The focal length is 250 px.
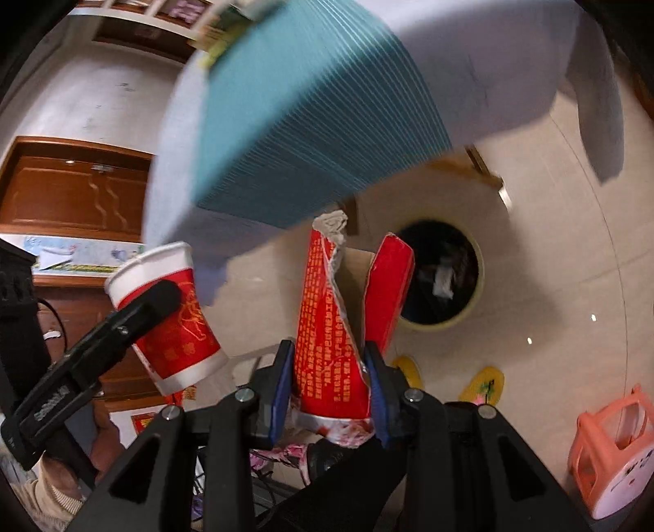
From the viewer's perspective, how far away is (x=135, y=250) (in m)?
1.447

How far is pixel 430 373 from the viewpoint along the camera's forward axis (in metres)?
0.677

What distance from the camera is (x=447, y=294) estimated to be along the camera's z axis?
624 millimetres

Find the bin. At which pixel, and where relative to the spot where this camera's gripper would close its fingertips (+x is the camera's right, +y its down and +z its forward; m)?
(442,278), offset (0.311, -0.046, 0.506)

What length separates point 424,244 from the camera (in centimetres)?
61.1

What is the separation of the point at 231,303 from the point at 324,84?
133.0cm

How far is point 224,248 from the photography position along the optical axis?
1.028ft

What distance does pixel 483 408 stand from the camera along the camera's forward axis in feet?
0.199

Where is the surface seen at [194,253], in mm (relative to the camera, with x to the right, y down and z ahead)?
(-182, -39, 307)

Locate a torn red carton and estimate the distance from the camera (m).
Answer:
[335,335], 0.098 m

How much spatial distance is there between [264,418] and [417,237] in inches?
22.29

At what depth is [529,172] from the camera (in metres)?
0.488

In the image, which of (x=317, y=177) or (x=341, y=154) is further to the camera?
(x=317, y=177)

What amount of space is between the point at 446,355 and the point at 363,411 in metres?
0.672

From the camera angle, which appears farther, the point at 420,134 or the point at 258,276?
the point at 258,276

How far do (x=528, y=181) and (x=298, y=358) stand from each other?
0.769 meters

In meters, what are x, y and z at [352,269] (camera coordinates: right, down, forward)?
(0.012, -0.006, 0.123)

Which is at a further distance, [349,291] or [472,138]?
[472,138]

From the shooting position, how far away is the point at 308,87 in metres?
0.132
